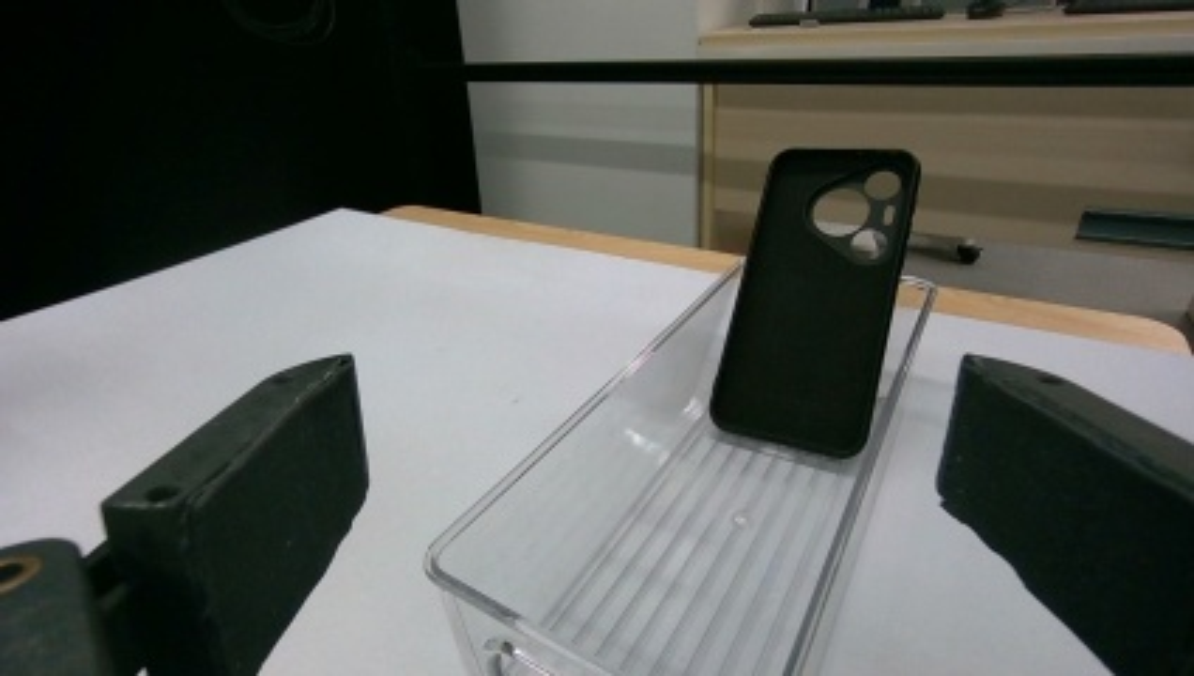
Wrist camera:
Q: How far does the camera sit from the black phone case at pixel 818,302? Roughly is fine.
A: Maybe 32 cm.
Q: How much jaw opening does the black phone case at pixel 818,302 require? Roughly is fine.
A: It's about 8 cm across.
